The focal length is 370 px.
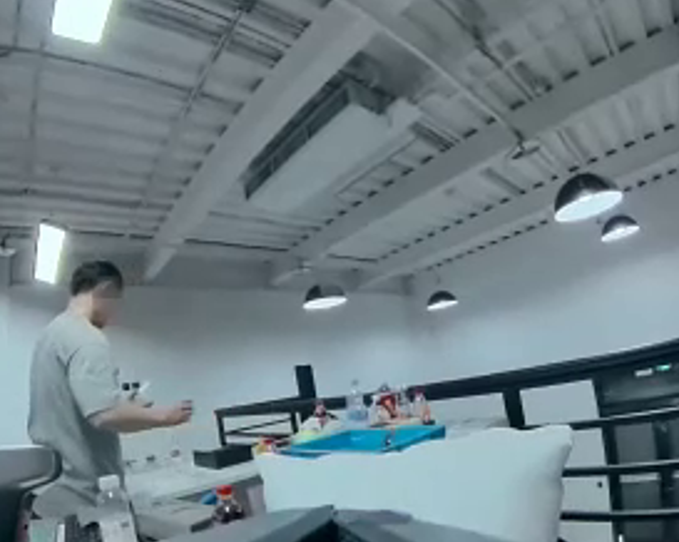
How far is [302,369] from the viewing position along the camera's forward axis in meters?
4.24

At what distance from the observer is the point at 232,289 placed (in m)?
5.25

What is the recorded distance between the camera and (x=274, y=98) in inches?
86.99

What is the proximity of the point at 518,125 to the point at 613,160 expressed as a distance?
204.7 cm

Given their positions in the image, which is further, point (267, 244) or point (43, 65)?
point (267, 244)

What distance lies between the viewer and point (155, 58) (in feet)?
6.48

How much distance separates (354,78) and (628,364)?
7.562 feet

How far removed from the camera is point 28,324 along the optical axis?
342.3 centimetres

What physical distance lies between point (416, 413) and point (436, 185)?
2.68 metres

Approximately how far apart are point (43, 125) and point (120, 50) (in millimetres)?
878

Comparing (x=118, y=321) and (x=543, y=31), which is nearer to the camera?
(x=543, y=31)

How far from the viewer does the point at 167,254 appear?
393.0 centimetres

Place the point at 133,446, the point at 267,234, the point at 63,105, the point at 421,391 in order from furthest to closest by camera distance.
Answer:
the point at 267,234 > the point at 133,446 > the point at 63,105 > the point at 421,391

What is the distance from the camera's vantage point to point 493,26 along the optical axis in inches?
80.50

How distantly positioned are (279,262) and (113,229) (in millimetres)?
2355

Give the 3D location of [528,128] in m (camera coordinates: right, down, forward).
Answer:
(1.587, -1.233, 2.928)

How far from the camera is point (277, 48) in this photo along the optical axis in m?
2.15

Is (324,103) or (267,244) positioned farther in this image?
(267,244)

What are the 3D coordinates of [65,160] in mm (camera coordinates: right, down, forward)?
(-2147, -925, 2545)

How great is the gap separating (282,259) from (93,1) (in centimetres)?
446.3

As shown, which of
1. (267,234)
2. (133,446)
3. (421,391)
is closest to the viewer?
(421,391)

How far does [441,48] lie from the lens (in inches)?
91.26

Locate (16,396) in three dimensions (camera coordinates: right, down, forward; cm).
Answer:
(-345.7, 125.5, 307.9)
